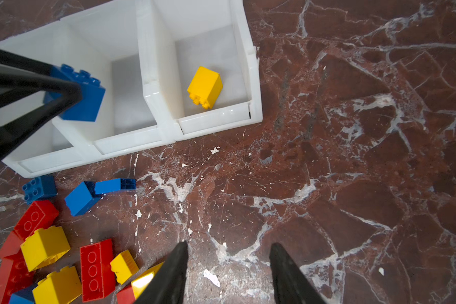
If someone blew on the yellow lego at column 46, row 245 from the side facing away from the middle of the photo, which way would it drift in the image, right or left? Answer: right
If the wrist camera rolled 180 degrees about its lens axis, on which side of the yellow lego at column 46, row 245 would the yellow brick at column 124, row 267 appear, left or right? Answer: left
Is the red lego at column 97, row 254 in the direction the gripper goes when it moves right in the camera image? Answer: no
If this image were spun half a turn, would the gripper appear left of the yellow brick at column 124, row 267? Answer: yes
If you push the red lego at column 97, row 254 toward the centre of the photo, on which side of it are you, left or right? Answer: left
